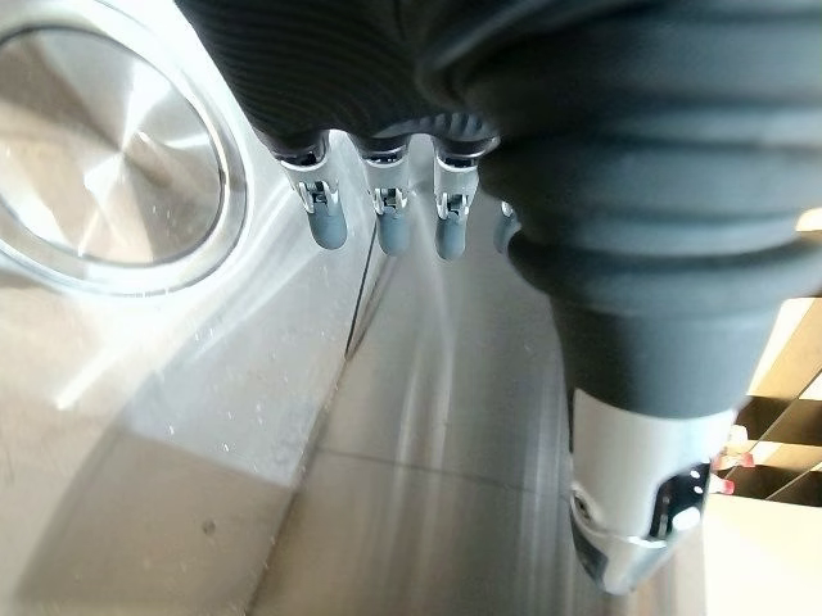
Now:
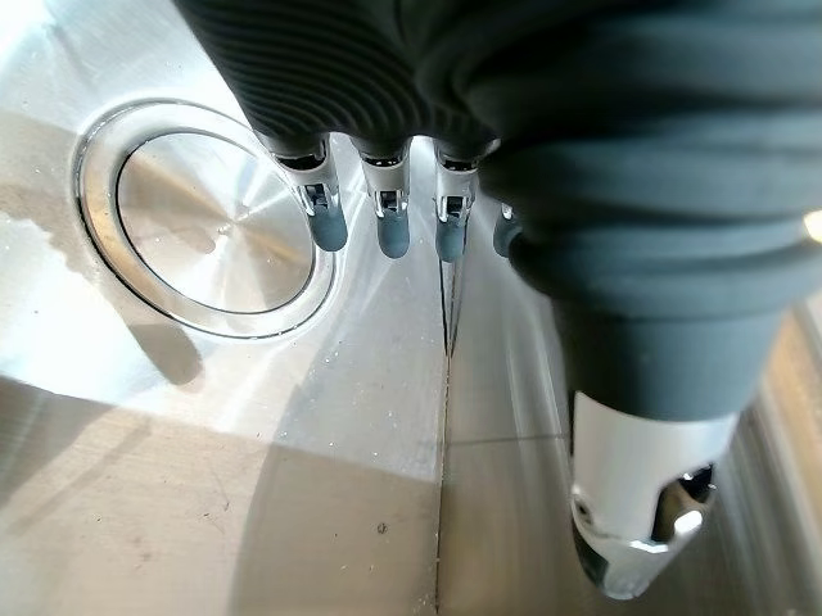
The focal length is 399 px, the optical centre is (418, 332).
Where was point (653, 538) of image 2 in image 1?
on the gripper
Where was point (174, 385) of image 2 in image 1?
out of view
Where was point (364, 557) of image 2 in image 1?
[176, 556]
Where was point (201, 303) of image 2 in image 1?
[43, 239]
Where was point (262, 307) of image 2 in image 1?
[129, 261]
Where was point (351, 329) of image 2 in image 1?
[239, 308]
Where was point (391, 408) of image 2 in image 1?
[261, 401]
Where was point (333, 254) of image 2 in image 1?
[242, 222]
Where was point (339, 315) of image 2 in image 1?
[229, 289]
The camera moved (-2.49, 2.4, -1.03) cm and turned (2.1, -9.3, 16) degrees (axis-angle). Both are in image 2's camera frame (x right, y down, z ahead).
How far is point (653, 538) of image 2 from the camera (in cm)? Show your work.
Match in image 1: it moves with the camera, so can't triangulate
Depth by eye ≈ 7.2 cm
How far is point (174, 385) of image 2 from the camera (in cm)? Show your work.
Match in image 1: out of view, so can't triangulate
Depth by eye ≈ 19.8 cm
